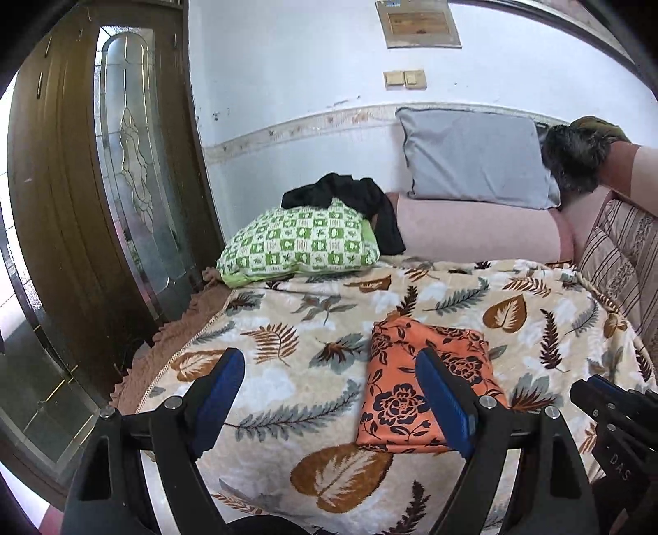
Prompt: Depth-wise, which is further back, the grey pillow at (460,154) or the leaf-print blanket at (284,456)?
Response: Out of the grey pillow at (460,154) and the leaf-print blanket, the one further from the camera is the grey pillow.

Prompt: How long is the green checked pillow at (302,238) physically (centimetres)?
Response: The longest visible dimension of the green checked pillow at (302,238) is 51.3 centimetres.

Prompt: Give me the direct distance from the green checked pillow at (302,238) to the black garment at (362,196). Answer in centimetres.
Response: The estimated distance from the black garment at (362,196) to the green checked pillow at (302,238) is 27.3 centimetres.

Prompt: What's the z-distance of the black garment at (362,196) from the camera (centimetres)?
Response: The camera sees the black garment at (362,196) at a depth of 83.6 centimetres.

